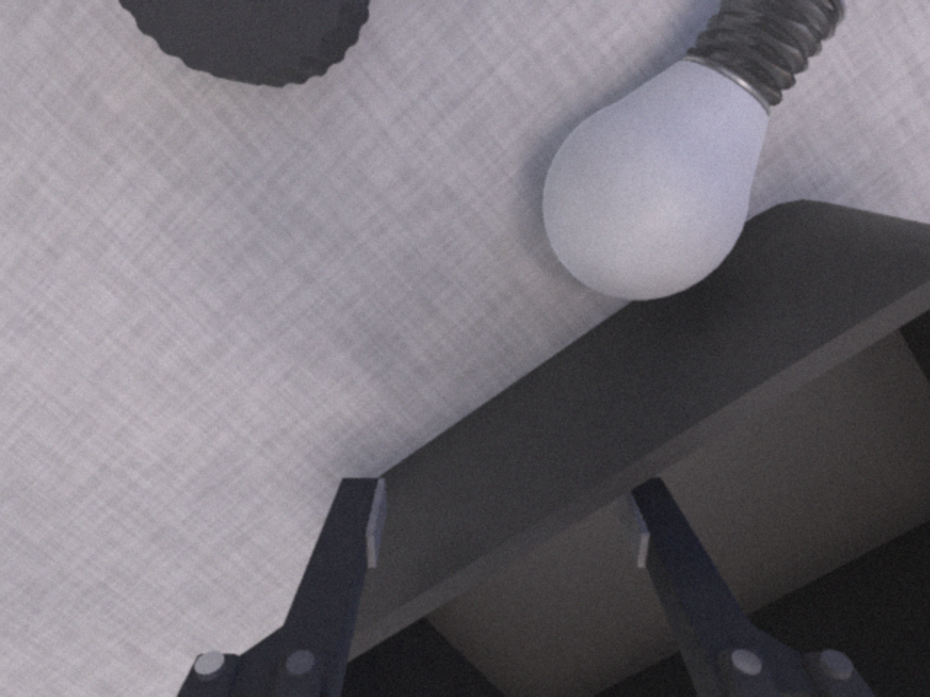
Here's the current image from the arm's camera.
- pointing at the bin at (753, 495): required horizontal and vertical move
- Right: 92 millimetres, then down: 33 millimetres
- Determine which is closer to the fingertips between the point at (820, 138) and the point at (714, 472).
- The point at (714, 472)
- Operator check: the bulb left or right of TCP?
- Right
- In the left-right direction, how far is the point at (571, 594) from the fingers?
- Right: 31 millimetres
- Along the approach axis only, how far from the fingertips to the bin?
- Around 44 millimetres
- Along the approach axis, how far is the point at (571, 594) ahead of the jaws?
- Around 44 millimetres
